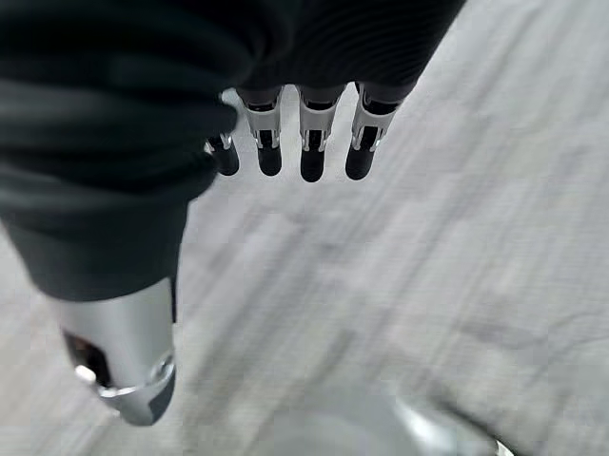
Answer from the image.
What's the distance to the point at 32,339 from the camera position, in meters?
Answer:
It's 0.738 m away.
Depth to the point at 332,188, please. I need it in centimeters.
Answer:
Estimated at 64.5 cm.
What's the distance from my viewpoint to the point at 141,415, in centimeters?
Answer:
About 9.1 cm.
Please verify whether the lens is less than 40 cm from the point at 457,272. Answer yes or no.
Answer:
No.
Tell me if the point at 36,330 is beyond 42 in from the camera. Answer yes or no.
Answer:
No.
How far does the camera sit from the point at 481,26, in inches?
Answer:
Its depth is about 26.7 in.
